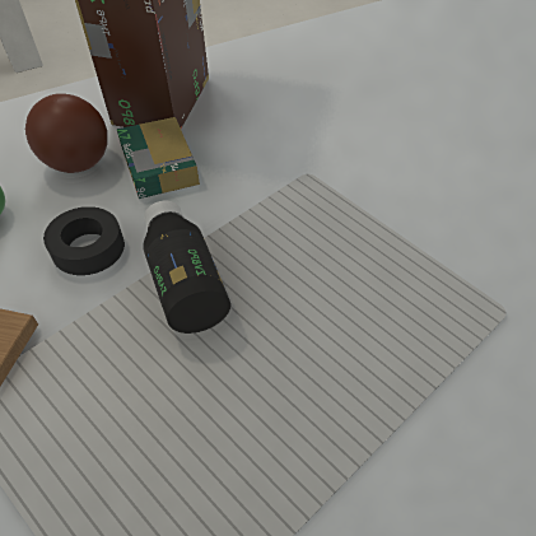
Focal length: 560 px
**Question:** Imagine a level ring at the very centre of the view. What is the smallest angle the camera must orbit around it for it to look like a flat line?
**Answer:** 50 degrees

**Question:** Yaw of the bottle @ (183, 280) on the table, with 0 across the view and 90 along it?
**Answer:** 70 degrees

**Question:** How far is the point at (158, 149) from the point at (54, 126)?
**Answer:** 3 inches

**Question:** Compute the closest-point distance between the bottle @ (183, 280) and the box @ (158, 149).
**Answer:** 2 inches

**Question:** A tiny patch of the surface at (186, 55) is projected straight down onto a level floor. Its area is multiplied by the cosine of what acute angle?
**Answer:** 90 degrees

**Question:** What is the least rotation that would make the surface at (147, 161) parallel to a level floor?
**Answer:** 0 degrees

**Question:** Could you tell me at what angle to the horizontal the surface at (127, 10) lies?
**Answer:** 90 degrees

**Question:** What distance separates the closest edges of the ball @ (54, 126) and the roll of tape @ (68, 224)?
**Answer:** 2 inches

